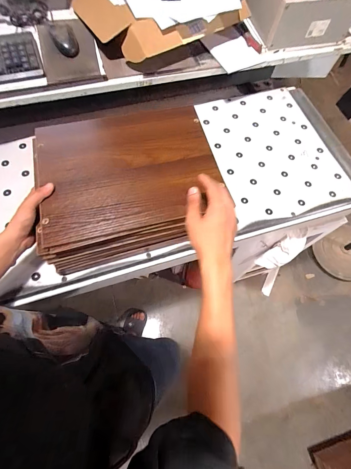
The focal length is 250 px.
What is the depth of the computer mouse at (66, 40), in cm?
71.2
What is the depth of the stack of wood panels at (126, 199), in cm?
59.8
